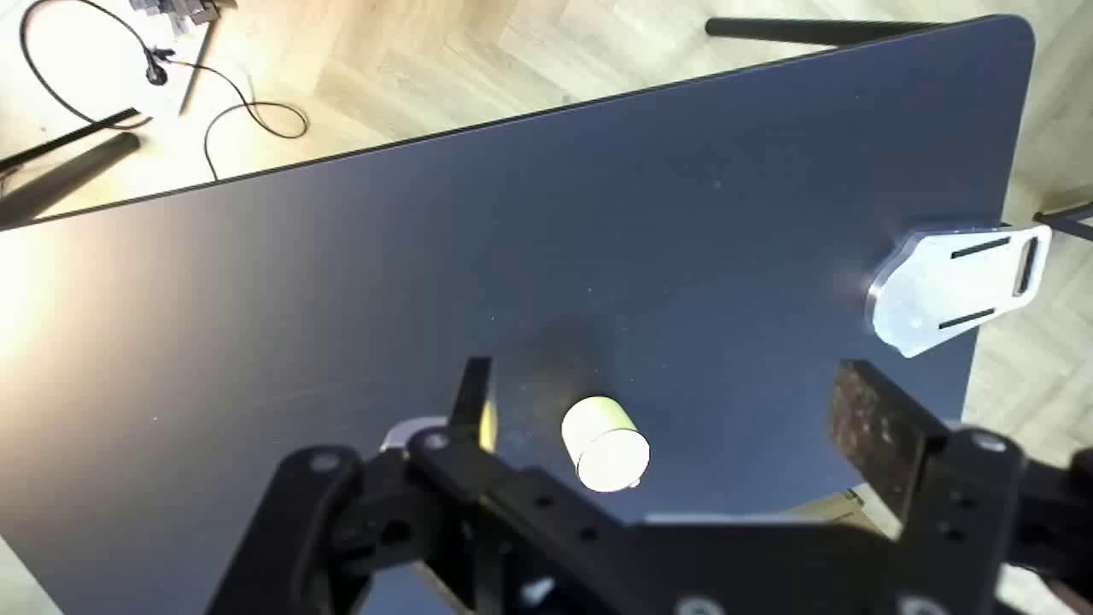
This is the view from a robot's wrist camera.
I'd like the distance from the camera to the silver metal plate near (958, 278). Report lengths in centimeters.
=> 88.8 centimeters
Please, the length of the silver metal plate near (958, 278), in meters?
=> 0.294 meters
